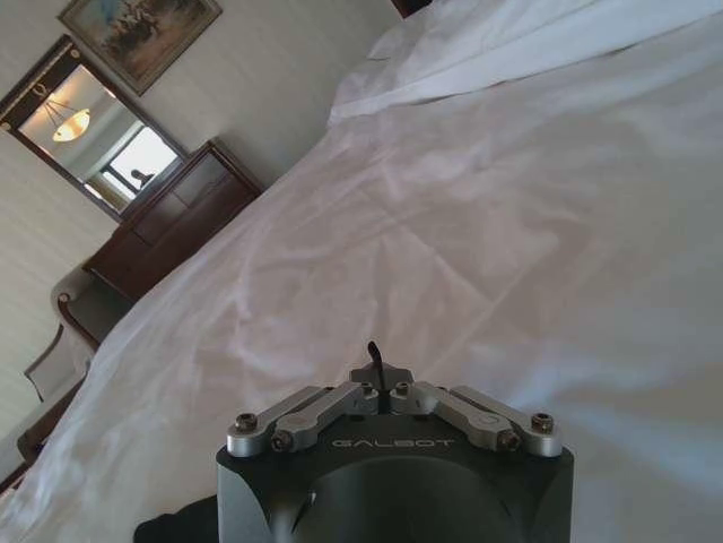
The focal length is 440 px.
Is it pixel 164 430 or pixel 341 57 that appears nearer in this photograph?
pixel 164 430

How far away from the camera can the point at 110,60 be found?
2.855 m

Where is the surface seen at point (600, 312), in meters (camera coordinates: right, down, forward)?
(0.123, 0.019, 0.222)

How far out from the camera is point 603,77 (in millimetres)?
390

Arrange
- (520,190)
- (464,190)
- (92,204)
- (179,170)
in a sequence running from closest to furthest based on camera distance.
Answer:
(520,190) < (464,190) < (179,170) < (92,204)

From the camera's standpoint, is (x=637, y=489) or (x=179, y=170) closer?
(x=637, y=489)

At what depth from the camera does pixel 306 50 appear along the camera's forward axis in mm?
3089

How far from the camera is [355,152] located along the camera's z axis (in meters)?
0.841

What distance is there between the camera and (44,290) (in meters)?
3.256

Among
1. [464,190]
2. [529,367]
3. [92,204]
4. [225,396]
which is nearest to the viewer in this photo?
[529,367]

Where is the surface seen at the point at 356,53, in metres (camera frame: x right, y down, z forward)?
(-0.002, -1.593, 3.158)

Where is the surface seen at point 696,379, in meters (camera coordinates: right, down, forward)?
(0.131, 0.040, 0.169)

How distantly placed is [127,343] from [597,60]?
1.125m

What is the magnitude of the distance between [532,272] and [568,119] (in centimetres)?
17.8

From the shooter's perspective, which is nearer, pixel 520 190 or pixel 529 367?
pixel 529 367

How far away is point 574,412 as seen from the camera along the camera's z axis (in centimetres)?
19.2

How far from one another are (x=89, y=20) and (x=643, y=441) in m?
3.568

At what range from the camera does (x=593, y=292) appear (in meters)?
0.236

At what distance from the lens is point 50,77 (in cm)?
278.3

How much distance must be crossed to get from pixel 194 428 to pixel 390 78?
794 millimetres

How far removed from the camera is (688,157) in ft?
0.841

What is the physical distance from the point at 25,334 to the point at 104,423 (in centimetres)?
336.3

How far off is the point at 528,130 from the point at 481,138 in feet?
0.217
